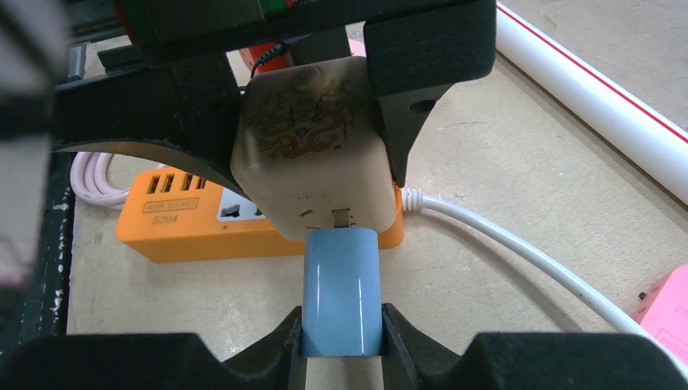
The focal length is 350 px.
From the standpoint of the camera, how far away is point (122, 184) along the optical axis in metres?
0.234

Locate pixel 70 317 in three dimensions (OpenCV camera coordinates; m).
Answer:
(-0.161, 0.067, 0.199)

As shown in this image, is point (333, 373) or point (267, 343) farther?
point (333, 373)

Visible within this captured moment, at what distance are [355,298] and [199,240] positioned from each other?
0.102 meters

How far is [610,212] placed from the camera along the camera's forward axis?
0.569ft

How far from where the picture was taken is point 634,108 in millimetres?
185

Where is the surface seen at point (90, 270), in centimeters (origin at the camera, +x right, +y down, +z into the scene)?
(-15.8, 4.2, 21.1)

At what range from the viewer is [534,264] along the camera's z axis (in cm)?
16.2

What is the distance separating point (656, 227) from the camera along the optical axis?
16.7cm

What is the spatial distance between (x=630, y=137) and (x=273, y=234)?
0.631ft

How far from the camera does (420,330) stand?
7.7 cm

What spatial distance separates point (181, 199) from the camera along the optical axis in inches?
7.26

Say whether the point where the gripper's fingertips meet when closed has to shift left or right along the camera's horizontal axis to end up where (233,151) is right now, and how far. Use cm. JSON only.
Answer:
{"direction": "left", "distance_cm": 3.5}

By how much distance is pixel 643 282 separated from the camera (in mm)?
158

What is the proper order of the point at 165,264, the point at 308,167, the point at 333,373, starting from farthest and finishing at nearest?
the point at 165,264 → the point at 333,373 → the point at 308,167

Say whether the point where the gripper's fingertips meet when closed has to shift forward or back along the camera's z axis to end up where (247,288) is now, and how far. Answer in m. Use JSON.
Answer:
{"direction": "forward", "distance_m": 0.041}

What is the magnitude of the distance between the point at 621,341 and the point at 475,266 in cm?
14.6

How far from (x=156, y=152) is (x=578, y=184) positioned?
19.3cm

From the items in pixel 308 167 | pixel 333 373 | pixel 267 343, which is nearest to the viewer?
pixel 267 343

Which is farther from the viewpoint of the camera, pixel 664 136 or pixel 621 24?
pixel 621 24

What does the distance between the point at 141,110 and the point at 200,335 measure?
0.076m

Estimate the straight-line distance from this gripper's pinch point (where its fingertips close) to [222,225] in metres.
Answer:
0.068

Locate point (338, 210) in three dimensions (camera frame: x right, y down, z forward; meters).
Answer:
(-0.004, 0.003, 0.122)

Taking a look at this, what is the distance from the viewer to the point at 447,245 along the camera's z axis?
0.591 ft

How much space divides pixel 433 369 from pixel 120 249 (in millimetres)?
215

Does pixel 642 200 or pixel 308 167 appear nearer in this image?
pixel 308 167

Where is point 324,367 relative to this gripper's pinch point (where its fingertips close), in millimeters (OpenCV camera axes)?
(-11, 53, 17)
